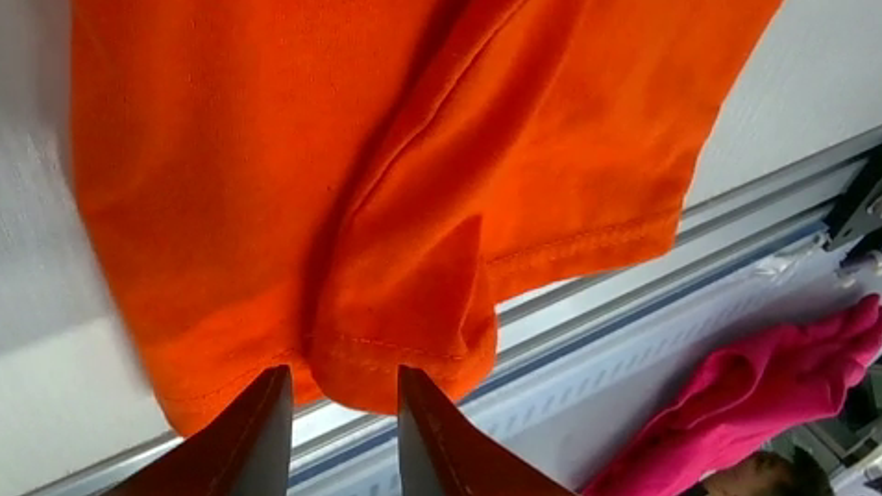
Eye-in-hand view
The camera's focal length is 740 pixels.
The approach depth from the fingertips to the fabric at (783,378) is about 15.4 cm.
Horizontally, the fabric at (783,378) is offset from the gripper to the right.
